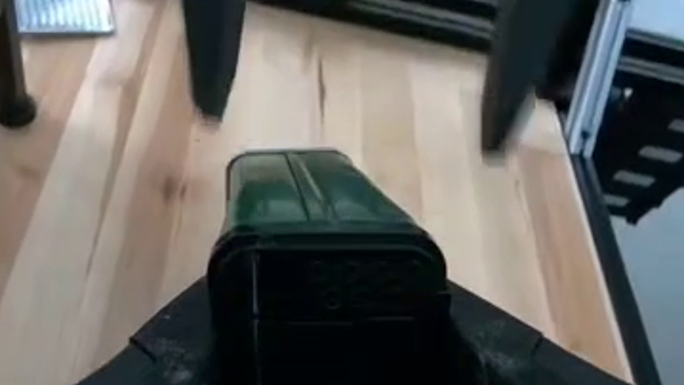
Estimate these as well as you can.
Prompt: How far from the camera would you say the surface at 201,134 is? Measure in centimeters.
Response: Depth: 45.1 cm.

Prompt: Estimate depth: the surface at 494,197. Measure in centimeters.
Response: That's 50.4 cm.

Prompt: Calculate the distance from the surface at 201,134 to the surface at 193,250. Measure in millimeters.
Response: Close to 101 mm.

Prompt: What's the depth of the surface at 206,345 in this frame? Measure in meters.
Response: 0.072 m or so.

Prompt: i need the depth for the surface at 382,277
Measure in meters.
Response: Approximately 0.082 m.

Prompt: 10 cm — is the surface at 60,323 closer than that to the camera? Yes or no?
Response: no

